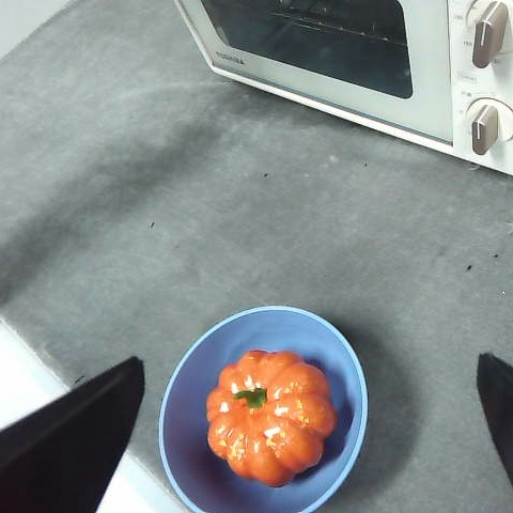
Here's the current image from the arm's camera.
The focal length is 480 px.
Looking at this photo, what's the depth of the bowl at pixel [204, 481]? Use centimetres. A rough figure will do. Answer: 30
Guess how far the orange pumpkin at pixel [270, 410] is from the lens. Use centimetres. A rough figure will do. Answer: 29
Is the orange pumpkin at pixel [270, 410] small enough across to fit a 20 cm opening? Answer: yes
